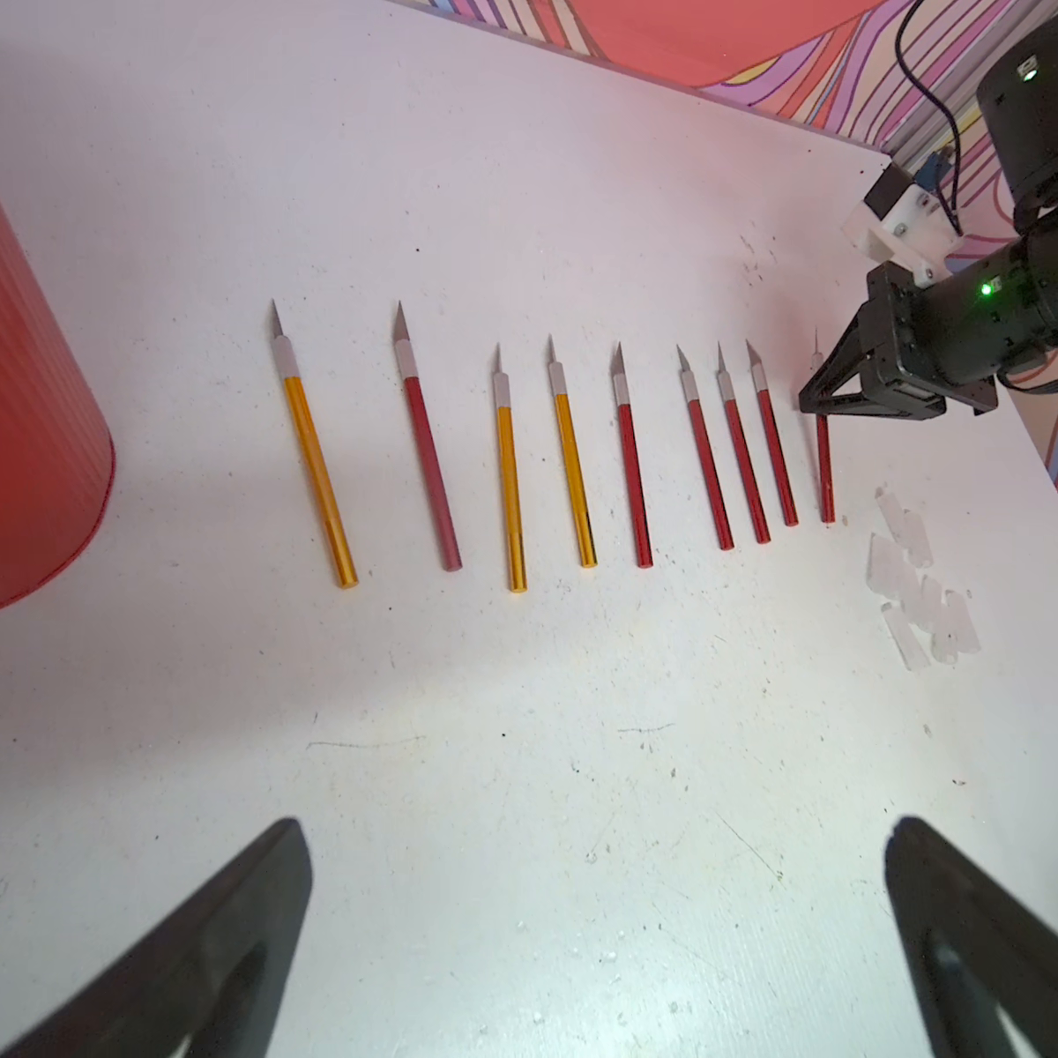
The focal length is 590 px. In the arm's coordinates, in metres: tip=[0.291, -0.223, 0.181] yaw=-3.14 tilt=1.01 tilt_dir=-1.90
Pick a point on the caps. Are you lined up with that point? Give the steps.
Caps: at (924, 587)
Going straight down, the gripper lands at: (396, 843)
Gap right in the image ≈ 0.344 m
Gap up in the image ≈ 0.151 m
Image right, in the arm's axes = (cos(yaw), sin(yaw)) = (cos(-3.14), sin(-3.14)) = (-1.000, -0.002)
Image up, in the arm's axes = (-sin(yaw), cos(yaw)) = (0.002, -1.000)
Move = gap right * image right + gap up * image up = 0.344 * (-1.000, -0.002) + 0.151 * (0.002, -1.000) = (-0.344, -0.152) m
New position = tip + move = (0.291, -0.223) + (-0.344, -0.152) = (-0.053, -0.375) m
Distance to move = sqrt((-0.344)^2 + (-0.152)^2) = 0.376 m
Lined up (within 0.02 m)? 0.376 >= 0.02, so no
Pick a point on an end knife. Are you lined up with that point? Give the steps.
End knife: at (824, 477)
Going straight down, the gripper lands at: (396, 843)
Gap right in the image ≈ 0.258 m
Gap up in the image ≈ 0.214 m
Image right, in the arm's axes = (cos(yaw), sin(yaw)) = (cos(-3.14), sin(-3.14)) = (-1.000, -0.002)
Image up, in the arm's axes = (-sin(yaw), cos(yaw)) = (0.002, -1.000)
Move = gap right * image right + gap up * image up = 0.258 * (-1.000, -0.002) + 0.214 * (0.002, -1.000) = (-0.258, -0.215) m
New position = tip + move = (0.291, -0.223) + (-0.258, -0.215) = (0.033, -0.438) m
Distance to move = sqrt((-0.258)^2 + (-0.215)^2) = 0.336 m
Lined up (within 0.02 m)? 0.336 >= 0.02, so no
